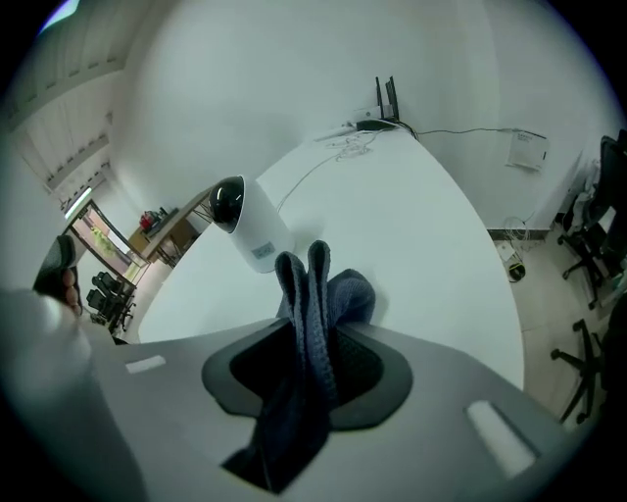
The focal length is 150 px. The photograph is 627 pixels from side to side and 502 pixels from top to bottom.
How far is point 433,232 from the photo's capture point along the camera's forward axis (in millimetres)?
120

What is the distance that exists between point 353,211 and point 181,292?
315mm

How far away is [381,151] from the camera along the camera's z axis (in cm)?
29.9

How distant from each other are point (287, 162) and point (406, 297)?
0.568 meters

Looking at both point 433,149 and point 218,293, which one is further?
point 433,149

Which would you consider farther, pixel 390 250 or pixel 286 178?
pixel 286 178

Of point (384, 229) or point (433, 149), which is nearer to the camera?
point (384, 229)

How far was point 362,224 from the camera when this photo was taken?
0.164 m

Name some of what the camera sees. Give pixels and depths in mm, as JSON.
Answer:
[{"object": "cloth", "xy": [339, 294], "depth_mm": 100}]

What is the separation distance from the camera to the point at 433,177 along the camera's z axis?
6.84 inches

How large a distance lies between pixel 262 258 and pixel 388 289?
0.416 ft

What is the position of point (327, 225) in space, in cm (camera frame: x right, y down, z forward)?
(1.9, -2.6, 18.3)

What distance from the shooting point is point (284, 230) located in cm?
16.8

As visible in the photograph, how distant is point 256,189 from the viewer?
0.450ft

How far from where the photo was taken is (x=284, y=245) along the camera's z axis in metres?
0.165

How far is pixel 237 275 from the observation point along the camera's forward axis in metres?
0.181

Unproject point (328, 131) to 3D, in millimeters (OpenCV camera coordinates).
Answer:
(90, -629, 688)

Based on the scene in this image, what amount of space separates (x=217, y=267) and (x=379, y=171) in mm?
323
